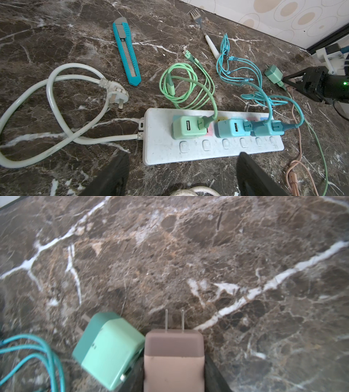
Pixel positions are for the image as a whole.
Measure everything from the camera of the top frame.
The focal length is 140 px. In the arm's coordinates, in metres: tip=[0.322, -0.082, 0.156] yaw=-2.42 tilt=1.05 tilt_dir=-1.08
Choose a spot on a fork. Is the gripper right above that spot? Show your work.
Fork: at (201, 26)
Spot straight below the gripper: (148, 167)
Error right in the image ≈ 0.130 m
Error up in the image ≈ 0.357 m
Image right, in the arm's axes = (cos(yaw), sin(yaw)) = (cos(-2.42), sin(-2.42)) = (-0.751, -0.661)
Image up, in the arm's axes = (-sin(yaw), cos(yaw)) = (0.661, -0.751)
Move = error right * image right + error up * image up = 0.130 * (-0.751, -0.661) + 0.357 * (0.661, -0.751) = (0.138, -0.354) m
New position = tip + move = (0.322, -0.082) + (0.138, -0.354) = (0.460, -0.436) m
Distance to move = sqrt(0.138^2 + (-0.354)^2) = 0.380 m
Lined up (within 0.02 m)? 0.380 >= 0.02, so no
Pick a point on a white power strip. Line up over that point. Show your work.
White power strip: at (210, 147)
Spot straight below the gripper: (148, 167)
Error right in the image ≈ 0.100 m
Error up in the image ≈ 0.026 m
Image right, in the arm's axes = (cos(yaw), sin(yaw)) = (cos(-2.42), sin(-2.42)) = (-0.751, -0.661)
Image up, in the arm's axes = (-sin(yaw), cos(yaw)) = (0.661, -0.751)
Move = error right * image right + error up * image up = 0.100 * (-0.751, -0.661) + 0.026 * (0.661, -0.751) = (-0.058, -0.086) m
New position = tip + move = (0.322, -0.082) + (-0.058, -0.086) = (0.264, -0.168) m
Distance to move = sqrt((-0.058)^2 + (-0.086)^2) = 0.104 m
Lined up already (within 0.02 m)? 0.104 >= 0.02, so no
